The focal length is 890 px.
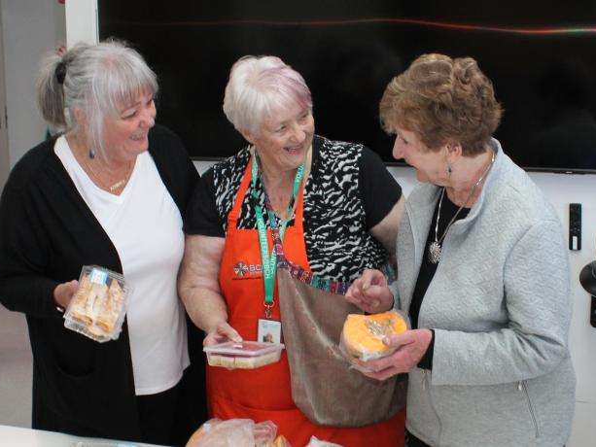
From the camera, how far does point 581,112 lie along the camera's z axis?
9.38ft

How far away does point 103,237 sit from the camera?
7.42ft

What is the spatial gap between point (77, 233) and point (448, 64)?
1.02 m

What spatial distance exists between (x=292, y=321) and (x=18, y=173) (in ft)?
2.61

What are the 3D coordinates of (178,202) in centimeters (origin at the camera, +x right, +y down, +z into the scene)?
(-33, -6, 243)

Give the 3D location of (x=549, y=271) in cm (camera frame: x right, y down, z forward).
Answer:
(51, 10, 179)

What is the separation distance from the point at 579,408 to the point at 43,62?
6.87 ft

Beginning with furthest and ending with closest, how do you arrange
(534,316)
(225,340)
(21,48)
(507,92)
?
(21,48) > (507,92) > (225,340) > (534,316)

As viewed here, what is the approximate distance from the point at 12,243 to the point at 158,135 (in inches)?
19.8

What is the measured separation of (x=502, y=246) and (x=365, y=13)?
1.46m

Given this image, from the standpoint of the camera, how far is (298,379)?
7.45 ft

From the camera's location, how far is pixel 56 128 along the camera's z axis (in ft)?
7.72

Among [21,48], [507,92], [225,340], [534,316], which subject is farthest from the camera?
[21,48]

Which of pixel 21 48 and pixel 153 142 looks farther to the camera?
pixel 21 48

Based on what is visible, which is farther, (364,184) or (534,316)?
(364,184)

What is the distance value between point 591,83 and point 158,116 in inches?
62.2

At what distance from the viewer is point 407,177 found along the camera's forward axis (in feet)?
10.5

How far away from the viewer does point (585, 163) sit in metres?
2.89

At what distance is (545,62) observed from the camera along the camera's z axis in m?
2.86

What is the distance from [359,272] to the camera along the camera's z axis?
228cm

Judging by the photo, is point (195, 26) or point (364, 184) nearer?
point (364, 184)

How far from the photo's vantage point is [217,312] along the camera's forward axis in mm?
2293

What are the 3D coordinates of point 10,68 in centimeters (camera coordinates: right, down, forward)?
(-236, -127, 733)
